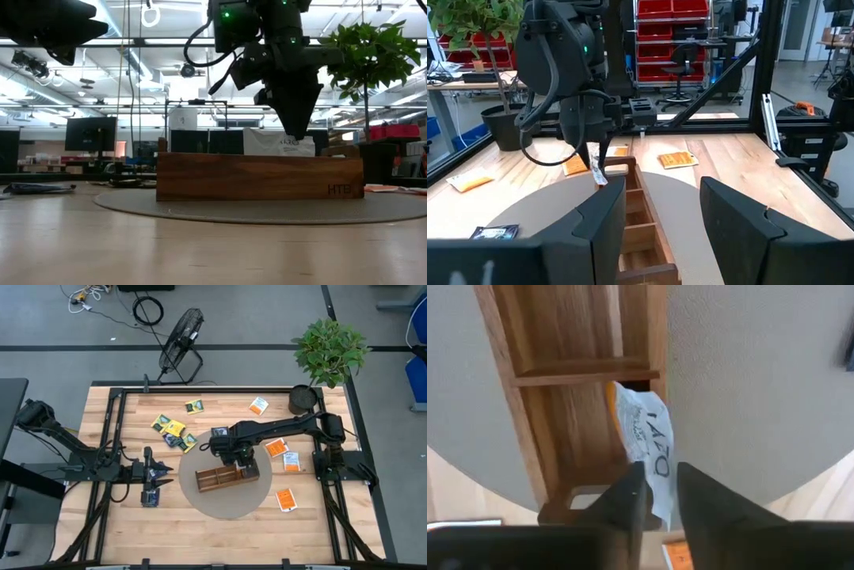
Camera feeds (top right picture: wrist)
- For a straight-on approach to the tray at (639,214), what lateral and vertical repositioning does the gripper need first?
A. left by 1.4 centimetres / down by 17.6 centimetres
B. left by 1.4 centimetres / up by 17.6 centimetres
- A
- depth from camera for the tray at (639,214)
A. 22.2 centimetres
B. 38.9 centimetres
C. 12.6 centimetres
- B
